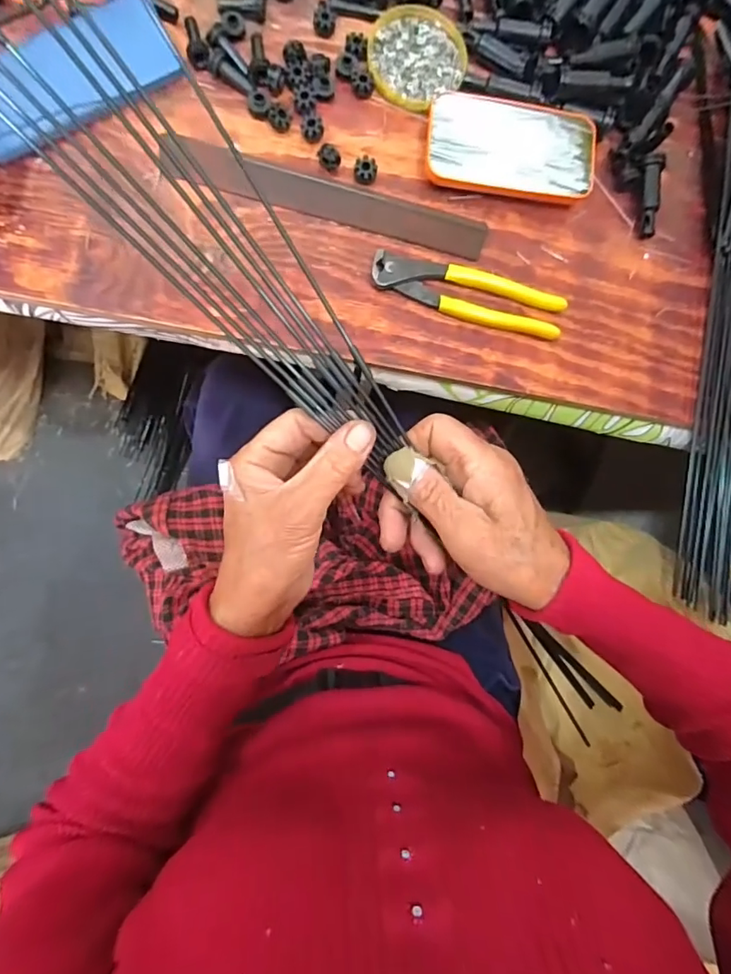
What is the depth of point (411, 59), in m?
0.423
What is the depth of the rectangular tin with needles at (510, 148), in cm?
42.9
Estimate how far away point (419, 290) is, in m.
0.412
